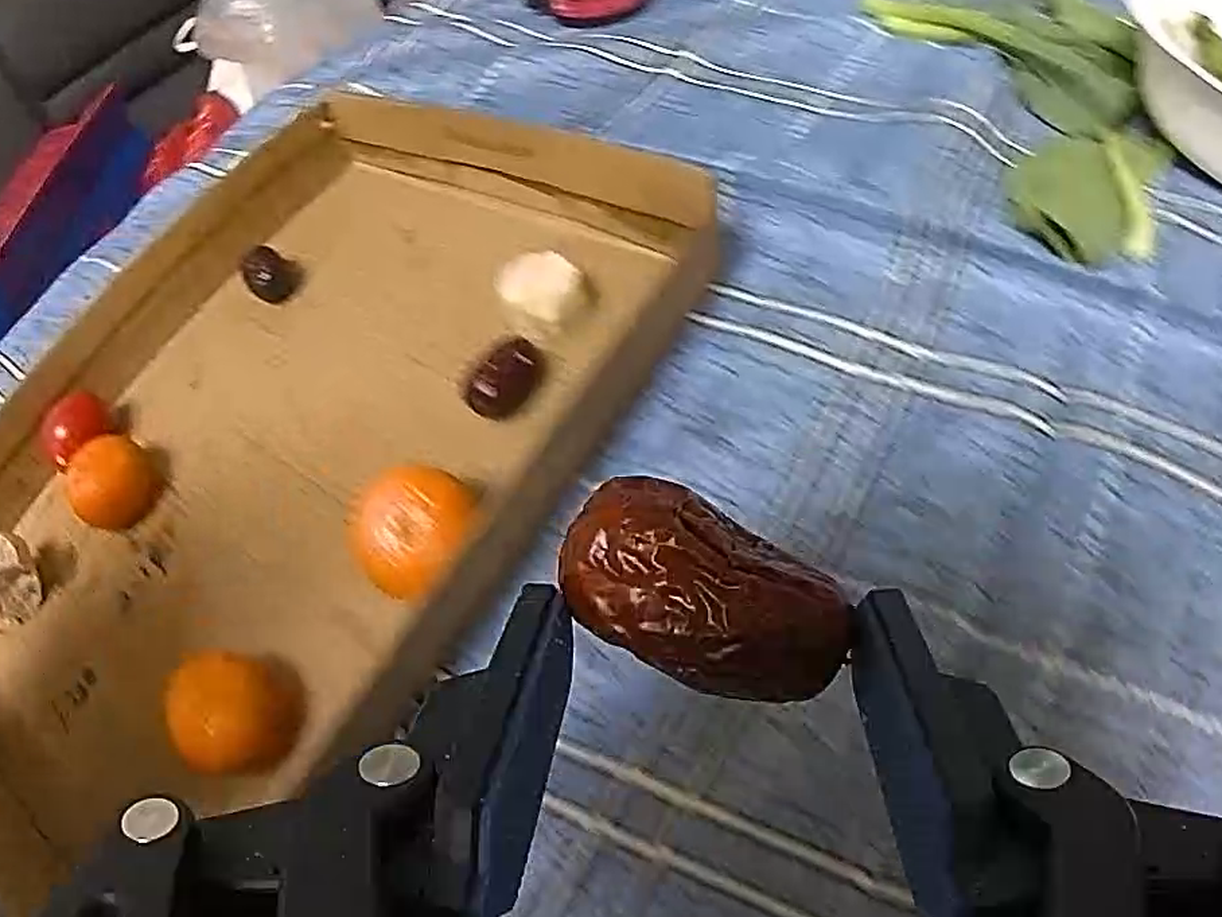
1. If this photo were flipped top-to-bottom, which side of the wrinkled red date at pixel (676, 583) would the small orange at pixel (407, 529) be on: left or right?
(1) right
(2) left
(2) left
2. If this photo were turned upside down, would the wrinkled red date show up to the right or left of the small orange at pixel (407, 529)?
(1) right
(2) left
(2) left
3. After exchanging the two side halves of this picture, would the left half contain the red tomato at pixel (78, 419)?
(1) no
(2) yes
(1) no
